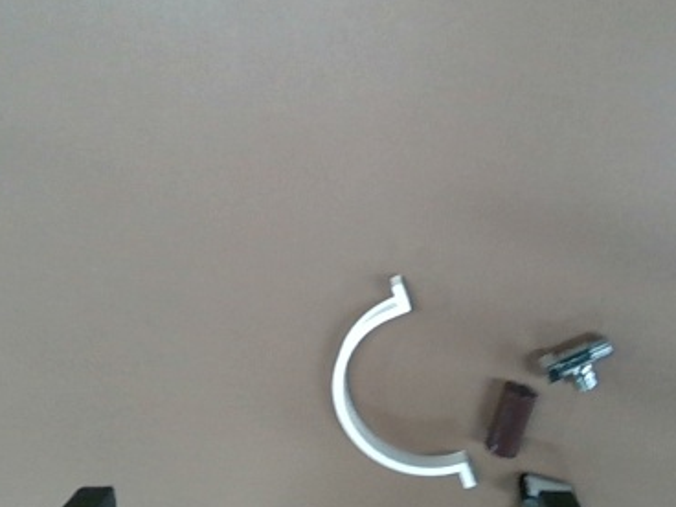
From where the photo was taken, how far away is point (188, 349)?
646mm

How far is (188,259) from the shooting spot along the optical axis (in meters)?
0.63

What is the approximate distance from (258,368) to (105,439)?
0.17 m

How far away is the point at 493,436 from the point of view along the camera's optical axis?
613mm

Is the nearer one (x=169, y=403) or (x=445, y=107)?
(x=445, y=107)

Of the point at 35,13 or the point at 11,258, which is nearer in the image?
the point at 35,13

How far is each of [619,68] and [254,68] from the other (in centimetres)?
29.2

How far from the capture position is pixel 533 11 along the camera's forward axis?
551 mm

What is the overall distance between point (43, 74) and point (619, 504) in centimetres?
63.1

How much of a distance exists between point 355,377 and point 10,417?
331 mm

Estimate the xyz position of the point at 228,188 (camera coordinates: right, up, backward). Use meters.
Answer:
(-0.092, 0.055, -0.608)

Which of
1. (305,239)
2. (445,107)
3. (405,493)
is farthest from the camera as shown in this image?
(405,493)

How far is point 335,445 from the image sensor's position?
2.140 ft

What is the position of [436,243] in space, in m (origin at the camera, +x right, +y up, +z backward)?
(0.083, 0.008, -0.600)

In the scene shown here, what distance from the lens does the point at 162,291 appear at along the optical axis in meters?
0.64

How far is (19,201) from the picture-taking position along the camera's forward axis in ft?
2.07

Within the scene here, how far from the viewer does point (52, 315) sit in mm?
652
